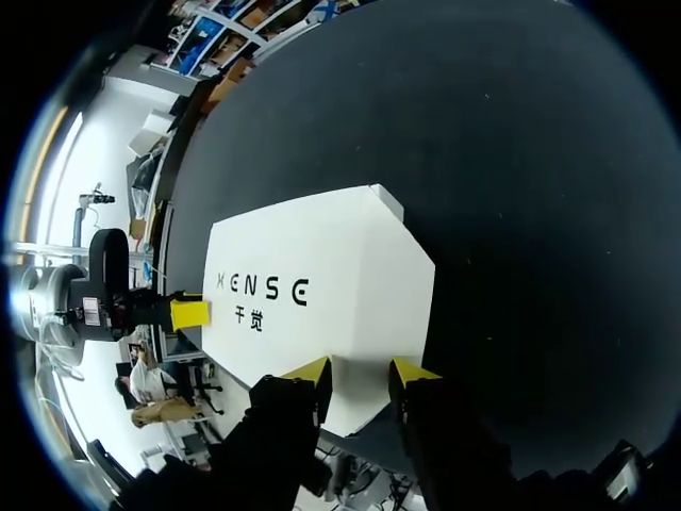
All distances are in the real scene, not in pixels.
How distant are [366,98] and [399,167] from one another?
3.78 inches

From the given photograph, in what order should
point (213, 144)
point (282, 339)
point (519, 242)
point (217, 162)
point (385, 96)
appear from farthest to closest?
1. point (213, 144)
2. point (217, 162)
3. point (385, 96)
4. point (282, 339)
5. point (519, 242)

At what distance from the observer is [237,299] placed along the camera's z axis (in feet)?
0.56

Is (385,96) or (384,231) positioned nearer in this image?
(384,231)

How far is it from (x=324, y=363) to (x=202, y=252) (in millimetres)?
342

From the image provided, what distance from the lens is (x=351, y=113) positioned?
175 mm

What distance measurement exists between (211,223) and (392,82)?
333 mm

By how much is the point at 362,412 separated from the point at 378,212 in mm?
108

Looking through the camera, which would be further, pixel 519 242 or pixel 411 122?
pixel 411 122

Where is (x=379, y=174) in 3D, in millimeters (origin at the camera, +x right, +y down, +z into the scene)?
(17, -73, 156)

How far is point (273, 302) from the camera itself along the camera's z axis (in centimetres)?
14.4

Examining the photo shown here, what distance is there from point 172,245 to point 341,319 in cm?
64.5

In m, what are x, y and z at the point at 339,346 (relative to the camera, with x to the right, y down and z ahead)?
(-0.009, 0.039, 0.112)

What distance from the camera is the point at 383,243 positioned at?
113mm

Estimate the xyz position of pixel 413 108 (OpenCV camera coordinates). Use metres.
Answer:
(0.047, -0.134, 0.143)

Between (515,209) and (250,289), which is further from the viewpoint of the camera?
(250,289)

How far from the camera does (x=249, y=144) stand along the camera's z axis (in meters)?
0.27

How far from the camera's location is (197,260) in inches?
13.17

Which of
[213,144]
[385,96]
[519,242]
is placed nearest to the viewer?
[519,242]

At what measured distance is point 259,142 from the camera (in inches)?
10.12

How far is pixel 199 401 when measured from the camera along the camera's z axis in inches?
74.91

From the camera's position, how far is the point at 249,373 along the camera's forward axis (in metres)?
0.15

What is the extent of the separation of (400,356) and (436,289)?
0.05 m
